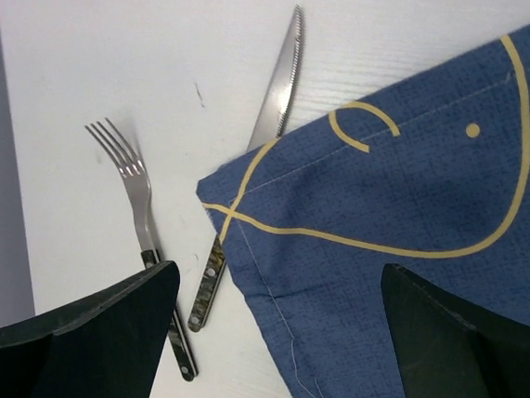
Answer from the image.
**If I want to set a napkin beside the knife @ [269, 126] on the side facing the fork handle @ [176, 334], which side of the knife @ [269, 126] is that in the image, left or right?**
left

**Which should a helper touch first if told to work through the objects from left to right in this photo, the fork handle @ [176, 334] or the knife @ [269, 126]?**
the fork handle

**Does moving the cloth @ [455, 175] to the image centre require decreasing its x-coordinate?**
yes

